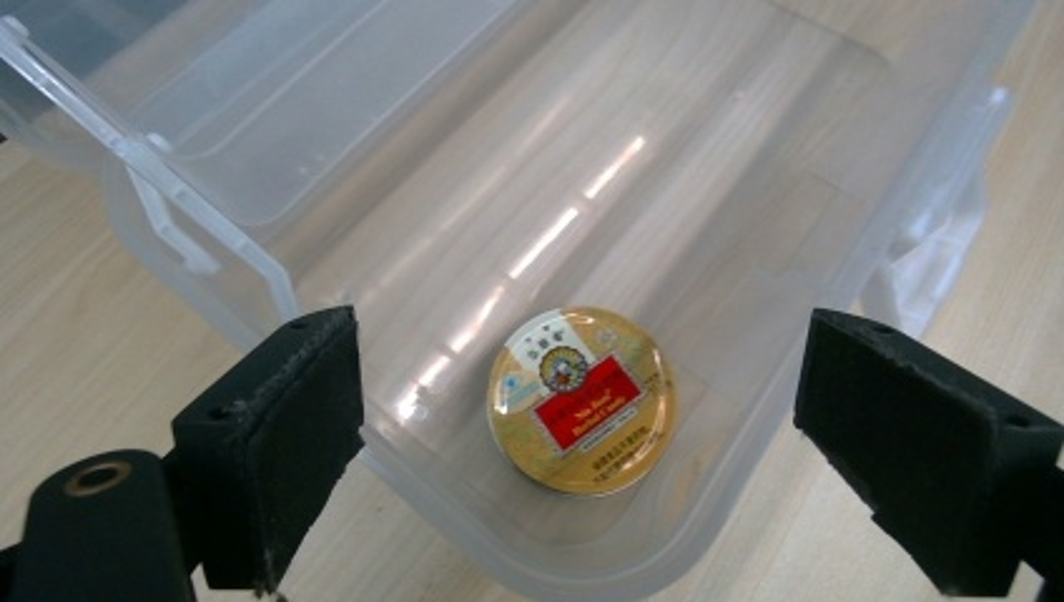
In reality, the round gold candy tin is 7 cm wide.
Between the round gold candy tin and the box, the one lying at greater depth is the box.
